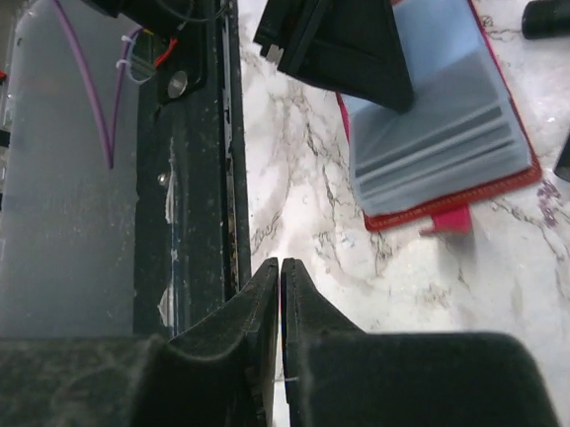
Along the viewing direction, how far away is the red card holder at column 441, row 208? Tell me briefly. Answer: It's 0.229 m away.
Relative to where the hand is now, is the red card holder at column 441, row 208 left or right? Tell me briefly. Answer: Pretty sure it's right.
